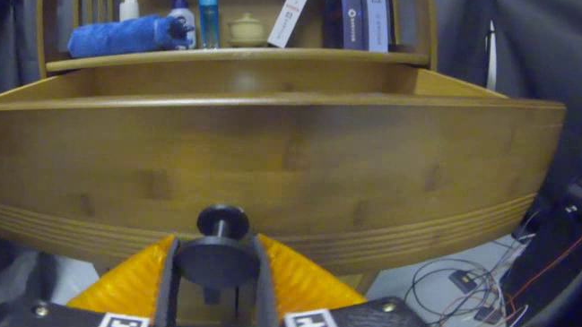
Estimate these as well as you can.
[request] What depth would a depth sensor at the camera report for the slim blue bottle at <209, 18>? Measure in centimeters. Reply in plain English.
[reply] Looks like 51.9 centimetres.
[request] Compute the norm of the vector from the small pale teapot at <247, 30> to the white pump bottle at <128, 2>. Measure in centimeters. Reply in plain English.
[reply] Roughly 26.7 centimetres.
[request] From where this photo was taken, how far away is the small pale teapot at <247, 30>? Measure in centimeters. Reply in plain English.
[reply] Its depth is about 52.1 centimetres.
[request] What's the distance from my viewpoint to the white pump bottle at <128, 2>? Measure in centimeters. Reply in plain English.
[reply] Approximately 44.8 centimetres.
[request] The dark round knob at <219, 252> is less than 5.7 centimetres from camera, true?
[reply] no
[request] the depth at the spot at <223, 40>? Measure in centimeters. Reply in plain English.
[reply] About 60.4 centimetres from the camera.
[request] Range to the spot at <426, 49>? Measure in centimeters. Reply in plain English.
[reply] I'd say 35.5 centimetres.
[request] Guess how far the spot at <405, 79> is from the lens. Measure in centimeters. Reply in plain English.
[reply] The camera is 38.4 centimetres from the spot at <405, 79>.
